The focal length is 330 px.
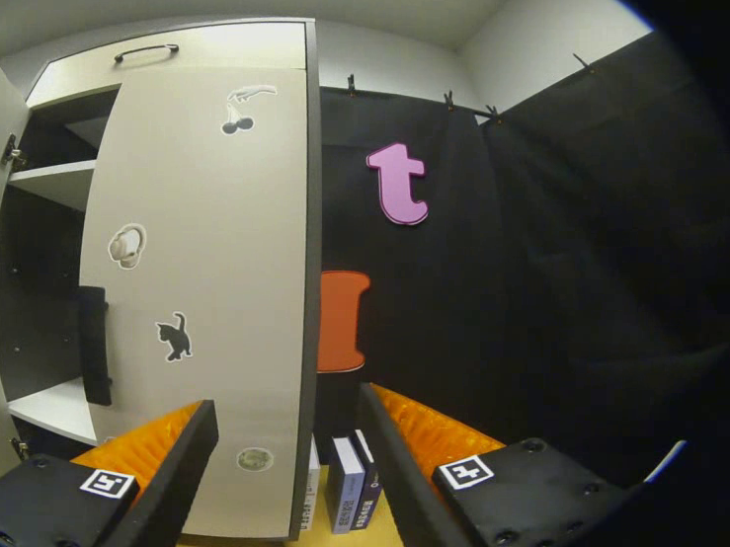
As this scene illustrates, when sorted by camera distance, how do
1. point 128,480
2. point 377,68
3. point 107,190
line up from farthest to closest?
point 377,68 → point 107,190 → point 128,480

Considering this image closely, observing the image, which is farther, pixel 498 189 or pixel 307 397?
pixel 498 189

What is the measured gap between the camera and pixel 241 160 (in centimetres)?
33.6

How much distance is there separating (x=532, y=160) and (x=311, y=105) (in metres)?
1.049

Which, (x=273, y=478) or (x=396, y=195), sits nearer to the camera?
(x=273, y=478)

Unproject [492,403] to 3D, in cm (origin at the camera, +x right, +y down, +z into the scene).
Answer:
(54.6, 57.1, 110.4)

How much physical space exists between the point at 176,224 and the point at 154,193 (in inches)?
2.28

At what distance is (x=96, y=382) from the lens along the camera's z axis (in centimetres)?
24.4

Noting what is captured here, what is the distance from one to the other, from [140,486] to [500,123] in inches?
61.70

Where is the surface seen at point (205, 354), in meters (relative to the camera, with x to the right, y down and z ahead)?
(-0.170, 0.106, 0.308)

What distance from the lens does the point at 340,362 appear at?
95.6 centimetres

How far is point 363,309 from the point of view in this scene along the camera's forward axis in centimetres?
99.2

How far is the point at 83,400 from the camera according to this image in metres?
0.382

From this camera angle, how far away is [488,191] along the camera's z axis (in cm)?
118.3

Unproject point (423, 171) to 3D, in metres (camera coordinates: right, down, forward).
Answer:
(0.230, -0.412, 1.098)

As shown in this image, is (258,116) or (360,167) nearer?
(258,116)

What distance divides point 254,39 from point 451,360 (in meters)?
1.150

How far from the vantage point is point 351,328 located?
38.14 inches

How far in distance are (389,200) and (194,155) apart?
786 mm

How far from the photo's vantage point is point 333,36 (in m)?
1.540

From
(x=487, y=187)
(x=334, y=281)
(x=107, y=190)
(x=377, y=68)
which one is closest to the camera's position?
(x=107, y=190)

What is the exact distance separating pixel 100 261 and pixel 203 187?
16.8cm

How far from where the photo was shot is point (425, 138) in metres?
1.145
